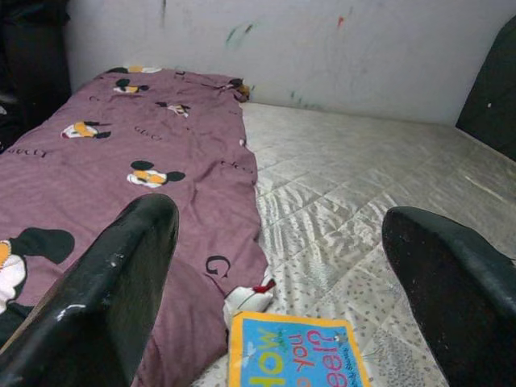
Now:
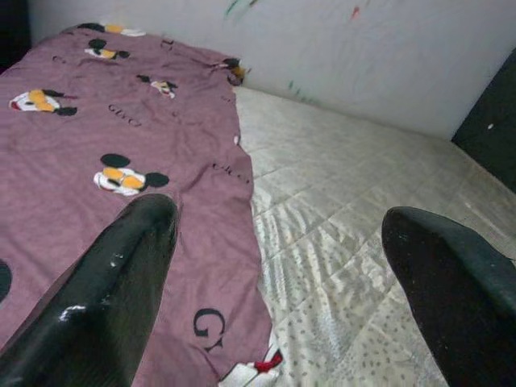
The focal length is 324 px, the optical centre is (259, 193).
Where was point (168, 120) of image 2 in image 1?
[183, 133]
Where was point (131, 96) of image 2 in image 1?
[152, 118]
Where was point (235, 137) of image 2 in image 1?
[240, 140]
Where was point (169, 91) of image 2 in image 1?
[183, 111]
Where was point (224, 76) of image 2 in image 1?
[231, 95]
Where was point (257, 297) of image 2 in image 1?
[255, 245]
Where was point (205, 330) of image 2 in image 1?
[215, 270]
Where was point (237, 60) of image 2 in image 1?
[240, 79]
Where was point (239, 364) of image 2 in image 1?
[240, 287]
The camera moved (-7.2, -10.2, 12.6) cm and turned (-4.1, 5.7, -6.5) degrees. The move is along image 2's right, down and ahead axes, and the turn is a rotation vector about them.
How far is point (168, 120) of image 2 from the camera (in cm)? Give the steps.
Same point in image 1: (183, 133)
Lens distortion: small
With the camera's turn undone = (183, 133) rotated by (4.1, -5.7, 6.5) degrees = (156, 96)
Disparity in y = 96 − 120 = -24 px
Pixels from centre = 96 − 193 = -97 px
Depth = (focal length × move down − pixels from centre × move ahead) ÷ disparity = (324 × (-10.2) − (-97) × 12.6) ÷ (-24) = (-3304.8 − (-1222.2)) ÷ (-24) = -2082.6 ÷ (-24) = 86.8 cm
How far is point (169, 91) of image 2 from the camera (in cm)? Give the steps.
Same point in image 1: (183, 111)
Lens distortion: small
With the camera's turn undone = (183, 111) rotated by (4.1, -5.7, 6.5) degrees = (158, 73)
Disparity in y = 73 − 91 = -18 px
Pixels from centre = 73 − 193 = -120 px
Depth = (focal length × move down − pixels from centre × move ahead) ÷ disparity = (324 × (-10.2) − (-120) × 12.6) ÷ (-18) = (-3304.8 − (-1512)) ÷ (-18) = -1792.8 ÷ (-18) = 99.6 cm
